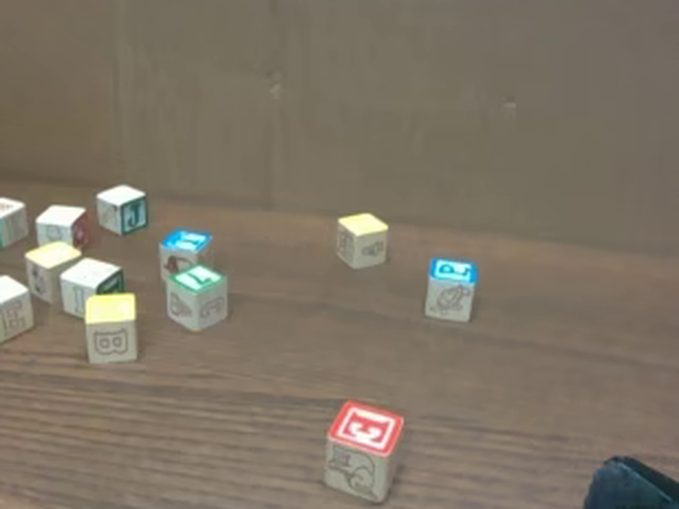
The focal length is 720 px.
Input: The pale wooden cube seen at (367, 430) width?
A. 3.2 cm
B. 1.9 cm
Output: A. 3.2 cm
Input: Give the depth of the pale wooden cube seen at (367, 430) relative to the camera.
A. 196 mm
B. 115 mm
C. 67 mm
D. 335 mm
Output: D. 335 mm
